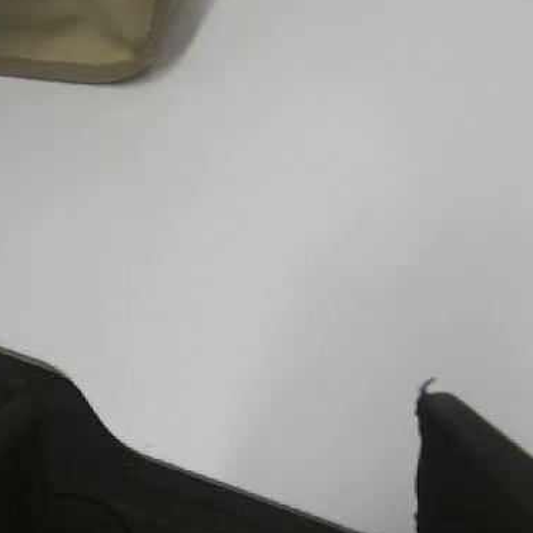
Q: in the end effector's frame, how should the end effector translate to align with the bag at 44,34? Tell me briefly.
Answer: Slide 9.5 centimetres to the left and 5.0 centimetres up.
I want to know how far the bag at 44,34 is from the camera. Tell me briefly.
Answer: The depth is 37.7 centimetres.
